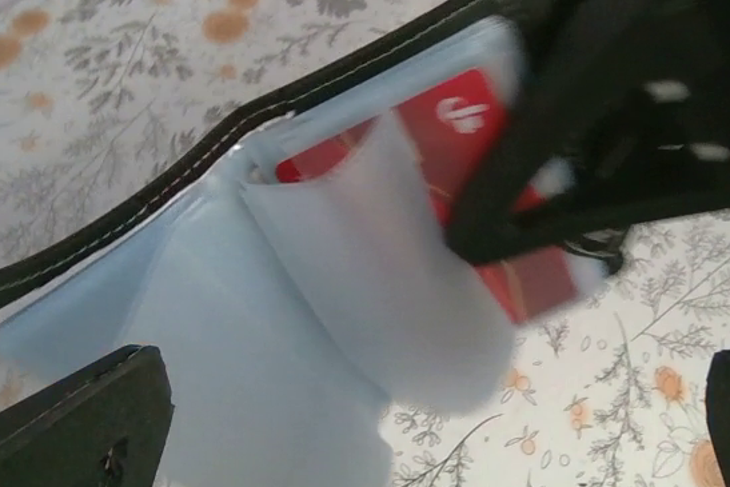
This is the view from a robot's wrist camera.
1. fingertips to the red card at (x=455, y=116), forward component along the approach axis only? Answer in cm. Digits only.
5.6
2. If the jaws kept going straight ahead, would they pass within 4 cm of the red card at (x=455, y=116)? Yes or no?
Yes
